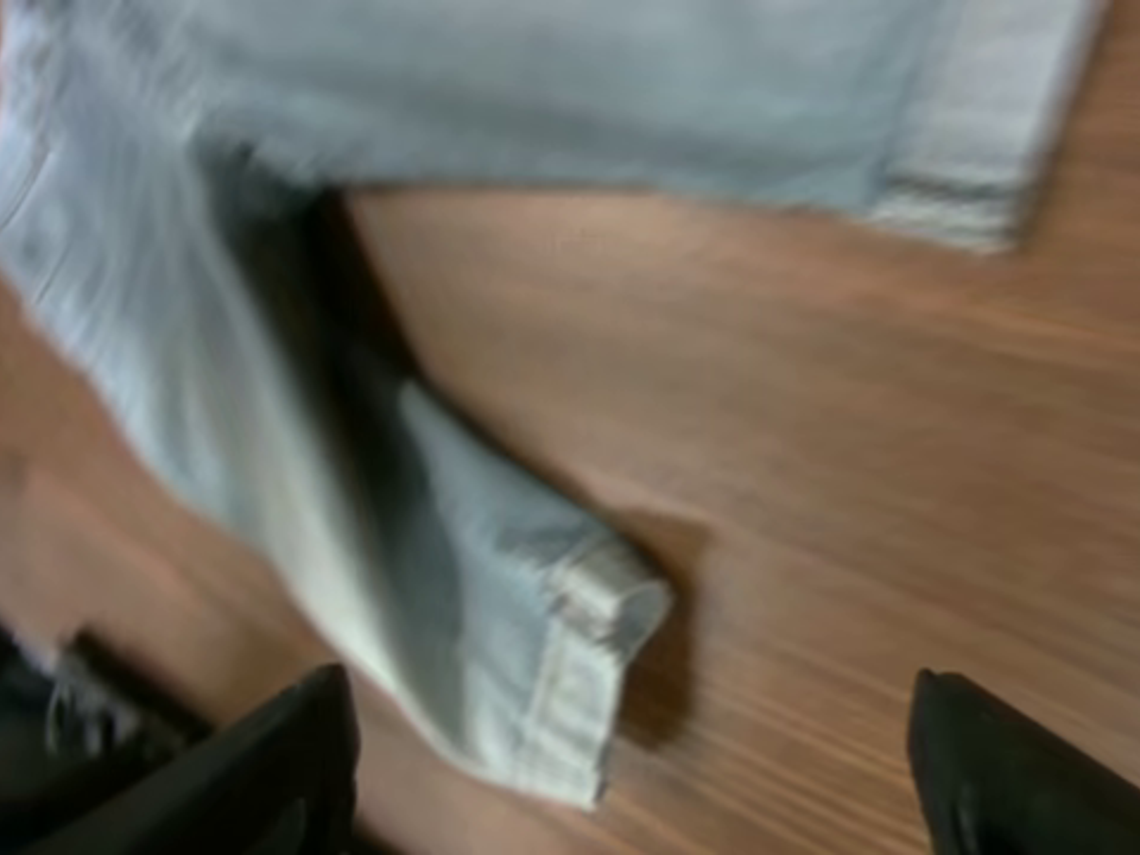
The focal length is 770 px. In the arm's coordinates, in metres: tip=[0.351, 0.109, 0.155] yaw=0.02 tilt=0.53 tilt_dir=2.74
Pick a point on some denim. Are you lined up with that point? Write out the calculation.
Denim: pixel (191, 110)
Where the gripper would land: (907, 435)
Error right in the image: about -0.349 m
Error up in the image: about 0.122 m
Image right, in the arm's axes = (cos(yaw), sin(yaw)) = (cos(0.02), sin(0.02)) = (1.000, 0.020)
Image up, in the arm's axes = (-sin(yaw), cos(yaw)) = (-0.020, 1.000)
Move = error right * image right + error up * image up = -0.349 * (1.000, 0.020) + 0.122 * (-0.020, 1.000) = (-0.351, 0.115) m
New position = tip + move = (0.351, 0.109) + (-0.351, 0.115) = (0.000, 0.224) m
Length of the move = sqrt((-0.351)^2 + 0.115^2) = 0.369 m
Lined up (within 0.02 m)? 0.369 >= 0.02, so no
